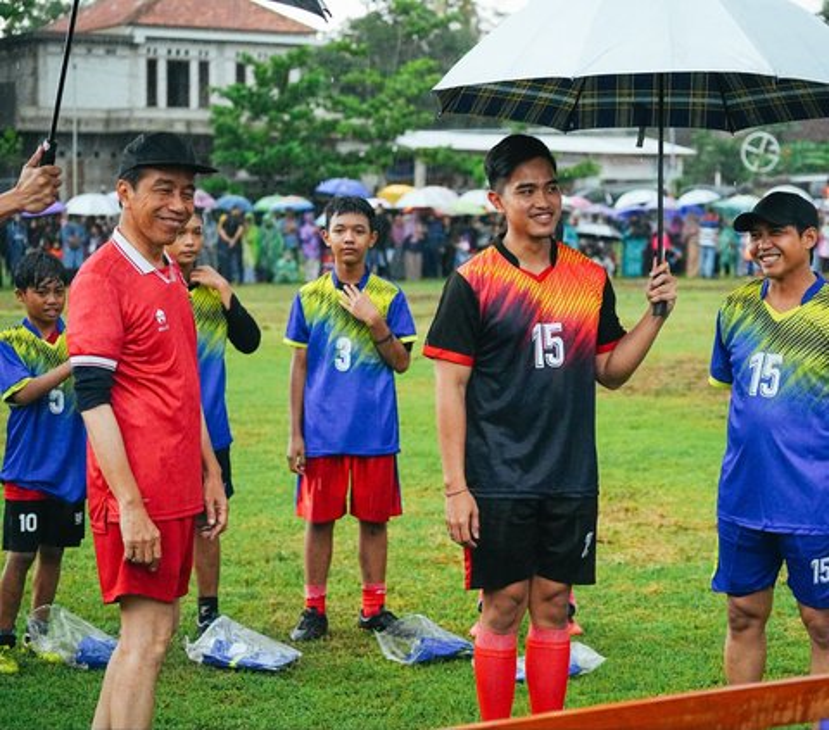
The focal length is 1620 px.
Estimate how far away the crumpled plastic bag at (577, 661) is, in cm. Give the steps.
Opposite edges: (515, 679), (603, 656)
Actual span: about 38.9 cm
Span in the image = sqrt((603 - 515)^2 + (679 - 656)^2) = 91 px
Distance = focal length * actual span / span in the image = 1620 * 38.9 / 91 = 692.5 cm
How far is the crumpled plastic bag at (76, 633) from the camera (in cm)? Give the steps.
Opposite edges: (27, 620), (108, 660)
Actual span: about 39.8 cm
Span in the image = sqrt((108 - 27)^2 + (660 - 620)^2) = 90 px
Distance = focal length * actual span / span in the image = 1620 * 39.8 / 90 = 716.4 cm
